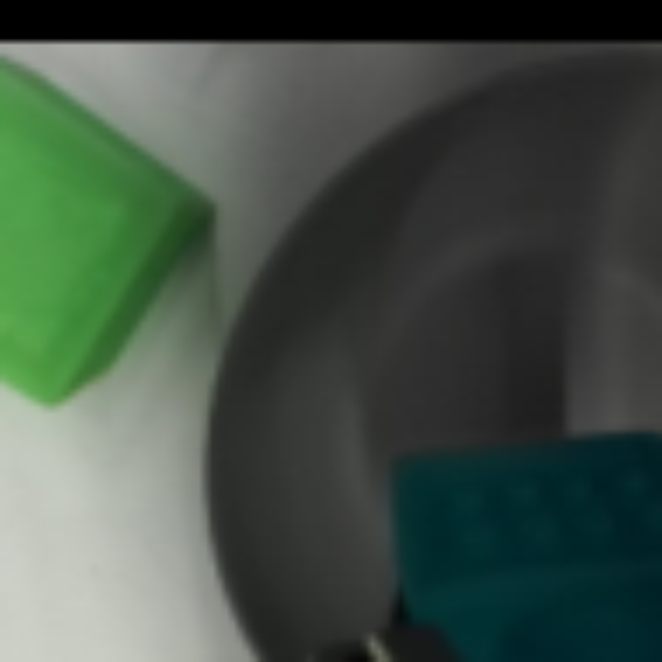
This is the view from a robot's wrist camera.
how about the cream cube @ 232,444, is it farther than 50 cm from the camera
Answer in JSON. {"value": null}
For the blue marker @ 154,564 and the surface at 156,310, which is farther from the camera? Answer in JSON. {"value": null}
